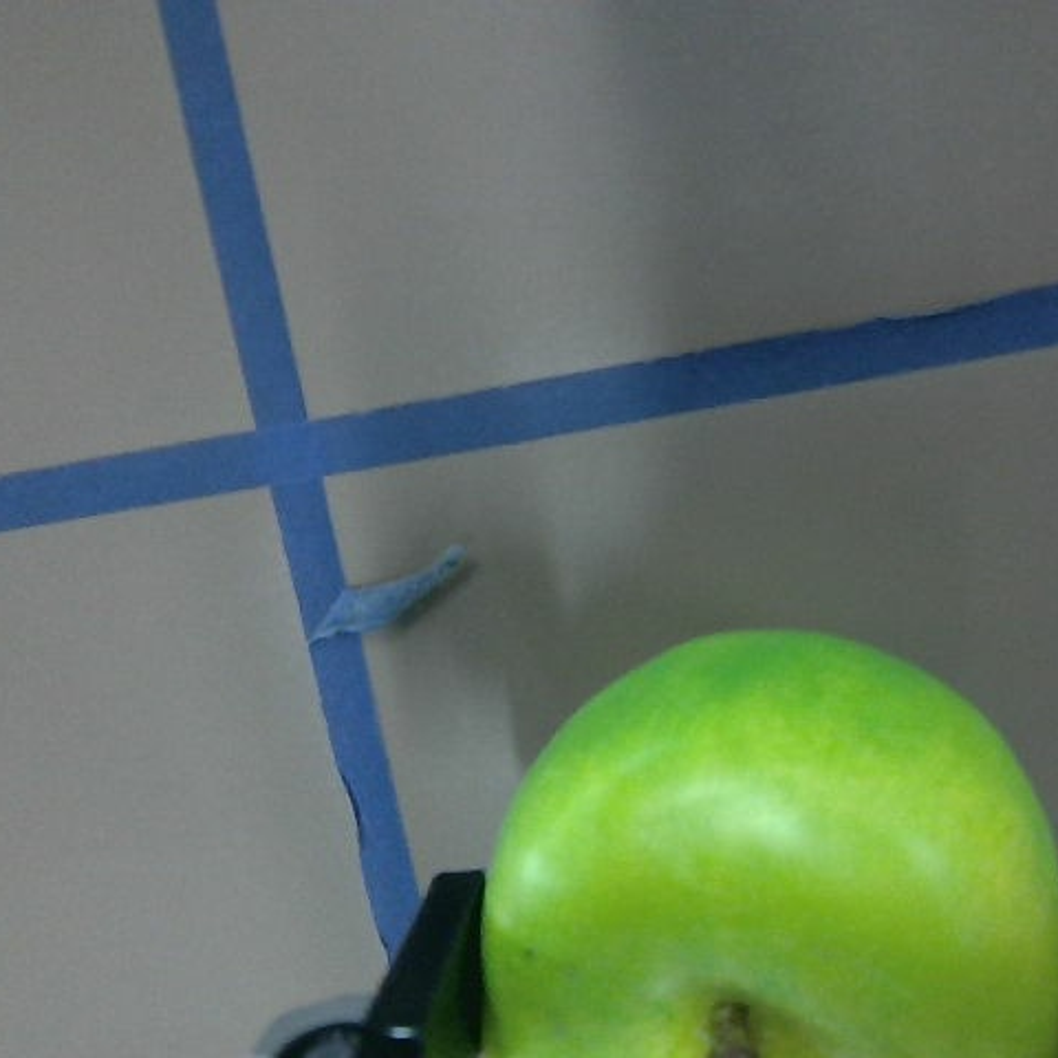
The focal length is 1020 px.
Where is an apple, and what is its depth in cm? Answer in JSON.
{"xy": [779, 849], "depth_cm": 11.9}
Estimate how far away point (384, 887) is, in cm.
18.7
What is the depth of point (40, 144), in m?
0.166
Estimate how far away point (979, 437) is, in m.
0.167
